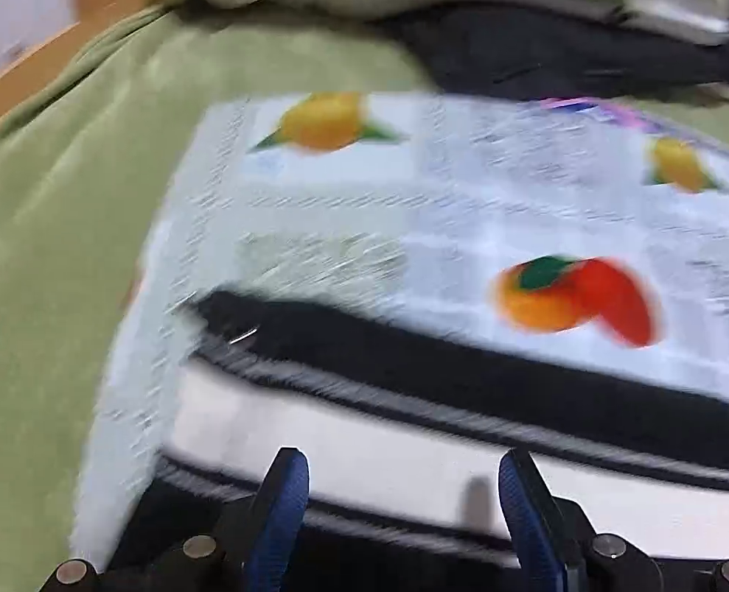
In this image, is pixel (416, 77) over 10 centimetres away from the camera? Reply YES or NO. YES
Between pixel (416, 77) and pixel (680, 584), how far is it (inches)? 13.7 inches
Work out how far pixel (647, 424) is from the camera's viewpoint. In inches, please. 5.8 inches
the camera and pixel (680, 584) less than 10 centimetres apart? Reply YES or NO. YES
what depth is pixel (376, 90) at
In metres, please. 0.307 metres
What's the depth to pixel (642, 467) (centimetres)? 13.7 centimetres
